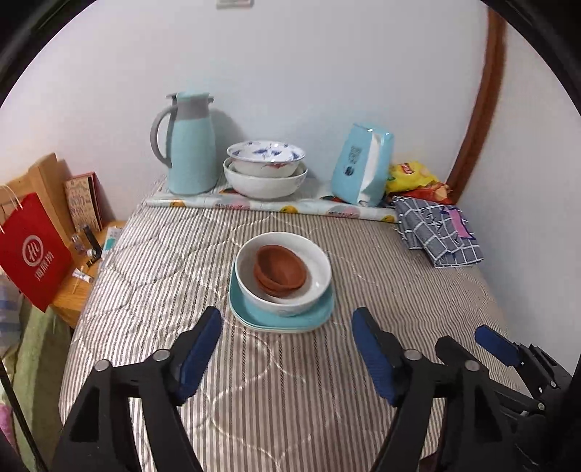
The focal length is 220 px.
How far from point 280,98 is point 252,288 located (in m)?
0.48

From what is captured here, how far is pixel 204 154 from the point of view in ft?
1.46

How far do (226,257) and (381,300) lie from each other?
10.94 inches

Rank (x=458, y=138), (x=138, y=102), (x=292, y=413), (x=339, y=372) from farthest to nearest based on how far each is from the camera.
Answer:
(x=458, y=138) → (x=138, y=102) → (x=339, y=372) → (x=292, y=413)

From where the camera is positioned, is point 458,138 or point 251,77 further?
point 458,138

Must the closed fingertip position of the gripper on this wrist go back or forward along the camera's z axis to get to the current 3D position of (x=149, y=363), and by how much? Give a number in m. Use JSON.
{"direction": "back", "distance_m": 0.062}

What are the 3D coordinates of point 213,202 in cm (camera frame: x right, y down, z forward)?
(-15.7, -10.8, 45.1)

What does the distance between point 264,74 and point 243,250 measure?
1.498ft

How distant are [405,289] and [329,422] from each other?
275mm

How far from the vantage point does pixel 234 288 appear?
0.29m

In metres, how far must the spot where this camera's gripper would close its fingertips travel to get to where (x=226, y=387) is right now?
0.18

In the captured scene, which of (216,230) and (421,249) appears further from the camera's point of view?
(421,249)

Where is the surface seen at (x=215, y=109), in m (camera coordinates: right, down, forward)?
(-0.185, -0.370, 0.472)

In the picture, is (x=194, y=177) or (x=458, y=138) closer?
(x=194, y=177)

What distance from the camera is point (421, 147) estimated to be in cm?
57.4

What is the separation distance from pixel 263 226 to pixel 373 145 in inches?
11.94

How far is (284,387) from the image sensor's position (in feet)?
0.79

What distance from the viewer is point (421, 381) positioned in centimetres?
5.7

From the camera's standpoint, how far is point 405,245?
47.1cm

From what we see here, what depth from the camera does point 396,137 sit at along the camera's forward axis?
1.820 feet

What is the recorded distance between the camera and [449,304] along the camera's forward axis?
362mm

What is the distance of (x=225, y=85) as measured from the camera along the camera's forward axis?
0.43 m

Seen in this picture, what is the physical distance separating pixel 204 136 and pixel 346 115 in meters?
0.38

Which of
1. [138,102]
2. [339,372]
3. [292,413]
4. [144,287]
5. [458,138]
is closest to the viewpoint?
[292,413]

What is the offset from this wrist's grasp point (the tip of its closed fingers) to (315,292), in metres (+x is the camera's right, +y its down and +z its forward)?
(0.036, 0.015, 0.148)

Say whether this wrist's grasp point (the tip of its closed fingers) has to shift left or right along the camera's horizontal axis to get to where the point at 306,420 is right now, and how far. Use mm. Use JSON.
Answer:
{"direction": "right", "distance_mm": 23}

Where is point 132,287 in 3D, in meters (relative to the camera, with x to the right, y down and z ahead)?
(-0.254, 0.058, 0.301)
